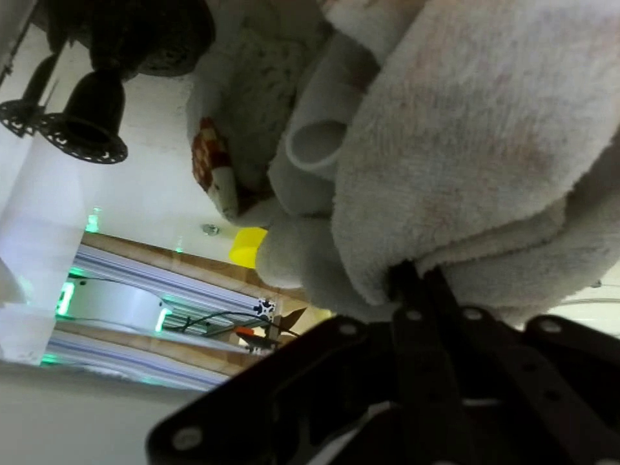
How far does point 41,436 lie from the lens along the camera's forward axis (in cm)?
12.6

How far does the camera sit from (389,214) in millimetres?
142

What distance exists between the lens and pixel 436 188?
0.14 metres

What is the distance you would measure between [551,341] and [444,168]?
53 millimetres

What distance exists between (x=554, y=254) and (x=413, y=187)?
0.05 m

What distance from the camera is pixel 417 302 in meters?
0.14

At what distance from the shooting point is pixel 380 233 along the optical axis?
0.15 metres

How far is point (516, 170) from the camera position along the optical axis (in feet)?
0.42

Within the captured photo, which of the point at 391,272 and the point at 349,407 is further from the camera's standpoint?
the point at 391,272

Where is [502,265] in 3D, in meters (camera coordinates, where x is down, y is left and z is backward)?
(0.011, -0.061, -0.147)

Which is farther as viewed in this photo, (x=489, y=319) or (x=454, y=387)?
(x=489, y=319)

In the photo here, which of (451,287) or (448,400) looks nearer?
(448,400)

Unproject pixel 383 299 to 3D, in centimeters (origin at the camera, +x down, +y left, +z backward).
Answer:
(2.3, -2.6, -16.2)

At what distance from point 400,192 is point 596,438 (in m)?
0.08

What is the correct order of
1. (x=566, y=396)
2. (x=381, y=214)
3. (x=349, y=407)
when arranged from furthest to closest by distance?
(x=381, y=214), (x=349, y=407), (x=566, y=396)

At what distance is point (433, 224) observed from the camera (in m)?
0.14

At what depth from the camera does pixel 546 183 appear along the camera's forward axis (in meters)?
0.13

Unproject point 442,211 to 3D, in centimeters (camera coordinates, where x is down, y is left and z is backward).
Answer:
(-0.6, -3.9, -13.8)

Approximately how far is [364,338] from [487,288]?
54 mm

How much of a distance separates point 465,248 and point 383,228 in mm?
27

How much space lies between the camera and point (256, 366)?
10.8cm

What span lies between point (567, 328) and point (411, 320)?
0.127ft

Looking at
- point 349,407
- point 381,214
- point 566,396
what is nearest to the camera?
point 566,396
